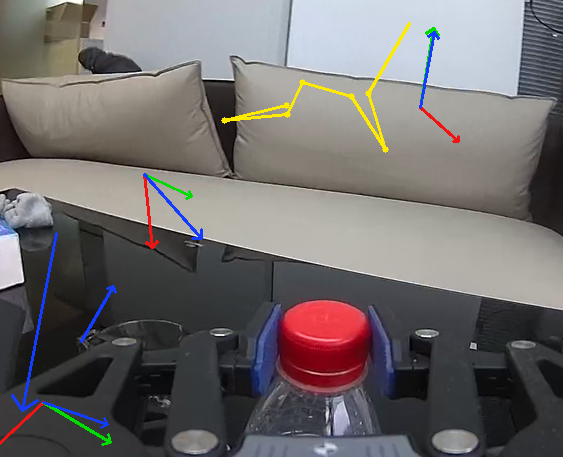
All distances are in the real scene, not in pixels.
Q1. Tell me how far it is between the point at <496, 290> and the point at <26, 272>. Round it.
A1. The distance separating the point at <496, 290> and the point at <26, 272> is roughly 0.8 m.

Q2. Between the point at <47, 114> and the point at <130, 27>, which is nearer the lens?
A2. Of the two, the point at <130, 27> and the point at <47, 114>, the one nearest the camera is the point at <47, 114>.

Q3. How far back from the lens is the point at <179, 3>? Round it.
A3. Looking through the camera, the point at <179, 3> is about 2.0 m away.

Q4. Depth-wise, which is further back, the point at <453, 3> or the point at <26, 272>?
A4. In terms of distance to the camera, between the point at <453, 3> and the point at <26, 272> the larger belongs to the point at <453, 3>.

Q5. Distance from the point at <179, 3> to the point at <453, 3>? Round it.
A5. The 3D distance between the point at <453, 3> and the point at <179, 3> comes to 1.3 m.

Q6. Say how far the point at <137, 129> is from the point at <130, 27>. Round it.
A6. The actual distance between the point at <137, 129> and the point at <130, 27> is close to 1.1 m.

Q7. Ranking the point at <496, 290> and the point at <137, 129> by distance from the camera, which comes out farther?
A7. Ranking the point at <496, 290> and the point at <137, 129> by depth, the farther comes out as the point at <137, 129>.

